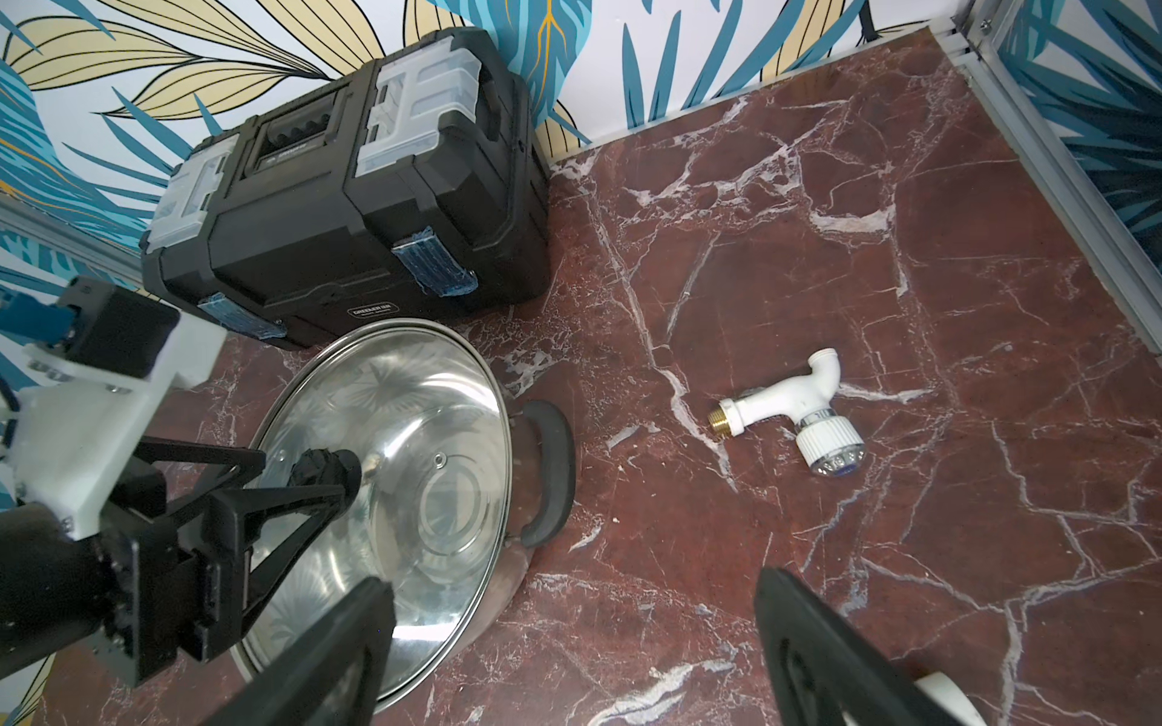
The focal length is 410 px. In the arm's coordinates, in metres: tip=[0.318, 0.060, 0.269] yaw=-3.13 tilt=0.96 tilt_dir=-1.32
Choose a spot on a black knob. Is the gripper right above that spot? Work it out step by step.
Black knob: at (324, 467)
Going straight down, the gripper lands at: (683, 579)
Gap right in the picture ≈ -0.208 m
Gap up in the picture ≈ 0.060 m
Picture right, in the arm's axes = (cos(yaw), sin(yaw)) = (cos(-3.13), sin(-3.13)) = (-1.000, -0.012)
Picture up, in the arm's axes = (-sin(yaw), cos(yaw)) = (0.012, -1.000)
Move = gap right · picture right + gap up · picture up = -0.208 · (-1.000, -0.012) + 0.060 · (0.012, -1.000) = (0.209, -0.058) m
Target = tip + move = (0.318, 0.060) + (0.209, -0.058) = (0.527, 0.002) m
Distance to move = √(0.209² + (-0.058)²) = 0.217 m
Lined up (within 0.02 m)? 0.217 ≥ 0.02, so no
